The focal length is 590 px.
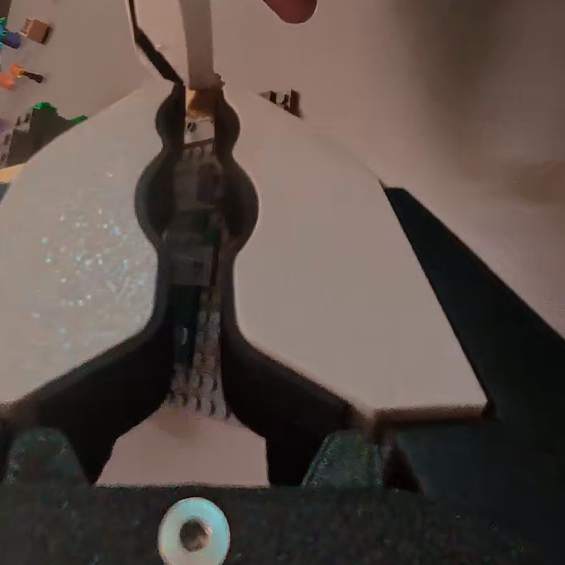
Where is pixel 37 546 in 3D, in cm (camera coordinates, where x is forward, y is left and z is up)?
(5.3, 2.0, -2.0)

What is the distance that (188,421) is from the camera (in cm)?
25.2

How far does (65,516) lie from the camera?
0.055 m

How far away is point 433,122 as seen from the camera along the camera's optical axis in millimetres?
194

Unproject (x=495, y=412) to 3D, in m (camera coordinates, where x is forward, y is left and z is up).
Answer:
(0.073, -0.022, -0.012)

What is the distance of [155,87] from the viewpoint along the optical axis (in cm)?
11.2

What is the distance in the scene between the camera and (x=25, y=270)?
7.7cm

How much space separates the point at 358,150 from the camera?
0.212m

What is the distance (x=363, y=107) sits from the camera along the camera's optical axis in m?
0.212

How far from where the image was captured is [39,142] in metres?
0.216

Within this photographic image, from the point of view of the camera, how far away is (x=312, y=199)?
3.67 inches
